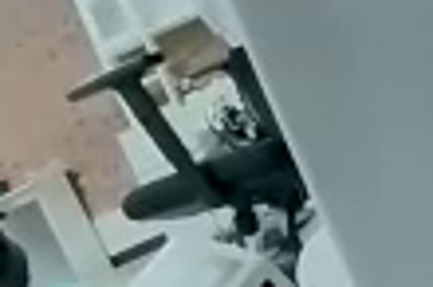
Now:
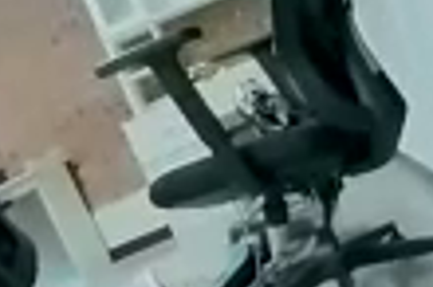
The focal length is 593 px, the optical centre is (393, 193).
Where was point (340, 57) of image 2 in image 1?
hidden
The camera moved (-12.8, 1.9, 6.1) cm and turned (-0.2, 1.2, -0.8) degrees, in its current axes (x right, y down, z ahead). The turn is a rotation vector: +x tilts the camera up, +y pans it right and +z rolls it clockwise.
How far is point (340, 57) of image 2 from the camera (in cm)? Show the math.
Same point in image 1: hidden, so can't triangulate
Depth by eye ≈ 126.6 cm
